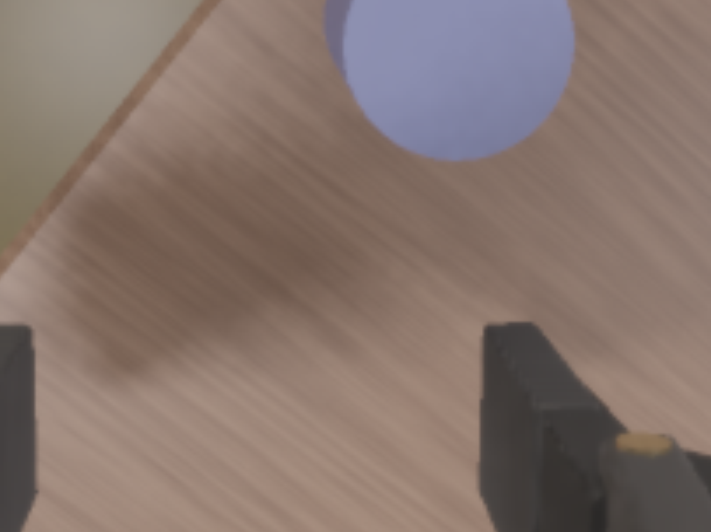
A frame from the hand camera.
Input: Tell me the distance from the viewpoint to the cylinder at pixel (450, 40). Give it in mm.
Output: around 139 millimeters
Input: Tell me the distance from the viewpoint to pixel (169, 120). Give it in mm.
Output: around 188 millimeters
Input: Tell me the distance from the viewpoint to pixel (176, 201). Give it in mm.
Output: around 190 millimeters
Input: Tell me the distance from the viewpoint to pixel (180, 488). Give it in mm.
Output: around 200 millimeters
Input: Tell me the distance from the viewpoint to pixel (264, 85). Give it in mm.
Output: around 187 millimeters
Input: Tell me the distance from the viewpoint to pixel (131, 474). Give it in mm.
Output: around 199 millimeters
